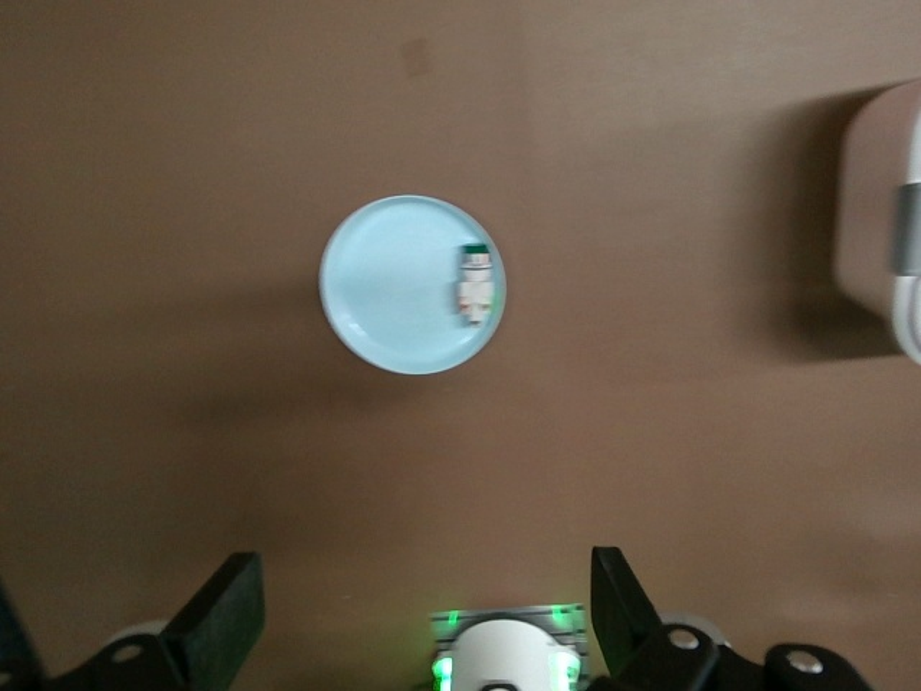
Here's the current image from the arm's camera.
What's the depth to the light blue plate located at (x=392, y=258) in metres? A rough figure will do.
0.57
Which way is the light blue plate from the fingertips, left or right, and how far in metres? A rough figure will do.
left 0.07
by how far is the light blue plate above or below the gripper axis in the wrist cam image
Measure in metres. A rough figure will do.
up 0.12
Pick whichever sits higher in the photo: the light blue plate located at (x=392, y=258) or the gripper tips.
the light blue plate located at (x=392, y=258)
